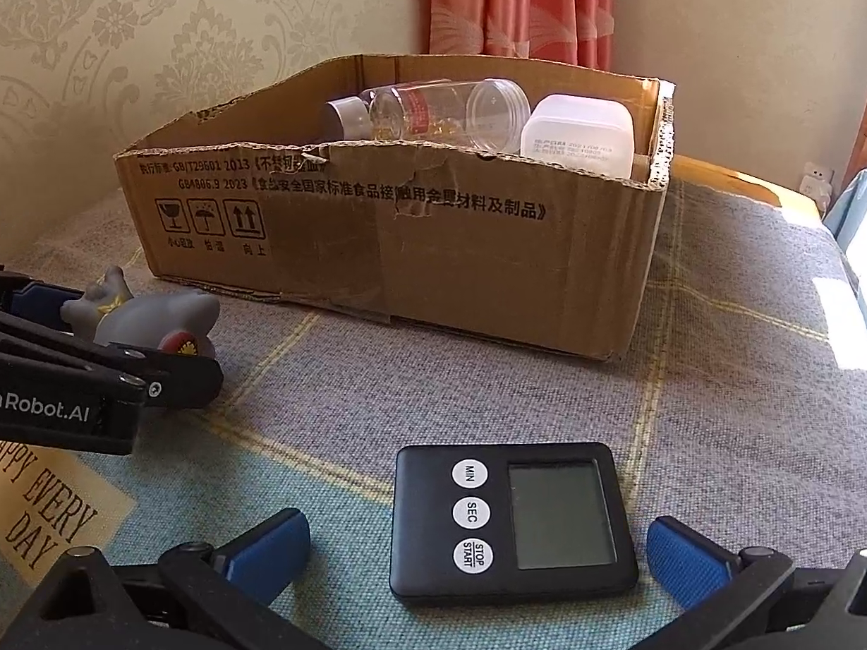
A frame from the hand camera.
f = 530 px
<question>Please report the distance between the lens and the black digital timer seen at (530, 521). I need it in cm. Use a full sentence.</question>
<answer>The camera sees the black digital timer seen at (530, 521) at a depth of 14.9 centimetres.</answer>
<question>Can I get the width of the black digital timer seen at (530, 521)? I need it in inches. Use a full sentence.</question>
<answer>The width across the black digital timer seen at (530, 521) works out to 2.7 inches.</answer>
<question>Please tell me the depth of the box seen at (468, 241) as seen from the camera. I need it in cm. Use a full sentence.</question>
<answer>The box seen at (468, 241) lies at roughly 18.0 centimetres from the camera.</answer>
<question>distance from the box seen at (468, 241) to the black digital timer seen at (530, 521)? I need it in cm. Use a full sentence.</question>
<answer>Measured point to point, the box seen at (468, 241) and the black digital timer seen at (530, 521) are 9.8 centimetres apart.</answer>
